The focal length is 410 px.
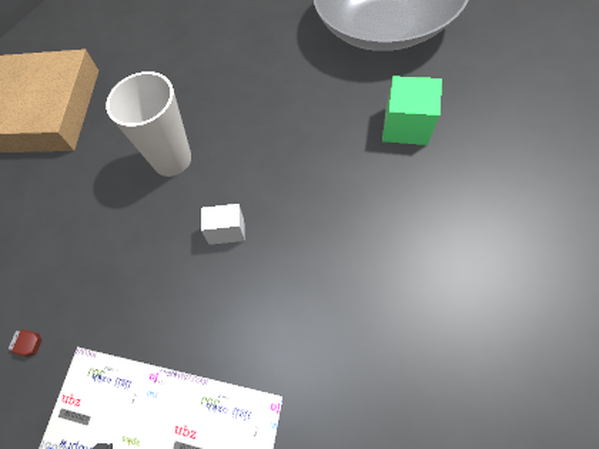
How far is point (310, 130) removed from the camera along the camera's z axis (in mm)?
487

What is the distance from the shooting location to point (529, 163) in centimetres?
45.7

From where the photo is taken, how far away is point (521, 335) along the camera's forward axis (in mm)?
380

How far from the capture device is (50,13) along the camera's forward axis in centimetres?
61.1

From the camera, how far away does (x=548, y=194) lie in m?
0.440

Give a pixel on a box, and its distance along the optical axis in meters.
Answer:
[4,104], 0.478 meters

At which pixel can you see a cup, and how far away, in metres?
[154, 133], 0.388 metres

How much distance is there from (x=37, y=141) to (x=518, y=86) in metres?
0.565

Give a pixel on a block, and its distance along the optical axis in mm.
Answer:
(223,224), 396 mm

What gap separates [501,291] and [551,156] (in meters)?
0.160

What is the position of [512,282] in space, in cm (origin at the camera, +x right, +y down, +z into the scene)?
(18.9, 5.4, 40.1)

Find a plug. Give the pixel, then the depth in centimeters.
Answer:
(24,342), 36.9 centimeters

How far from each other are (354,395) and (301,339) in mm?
65

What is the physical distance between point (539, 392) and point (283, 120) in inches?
14.33

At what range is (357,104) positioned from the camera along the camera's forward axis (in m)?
0.501

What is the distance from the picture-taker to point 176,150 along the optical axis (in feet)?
1.410

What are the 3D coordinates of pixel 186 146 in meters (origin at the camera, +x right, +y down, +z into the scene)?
(-0.128, -0.088, 0.448)

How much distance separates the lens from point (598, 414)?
0.353 meters
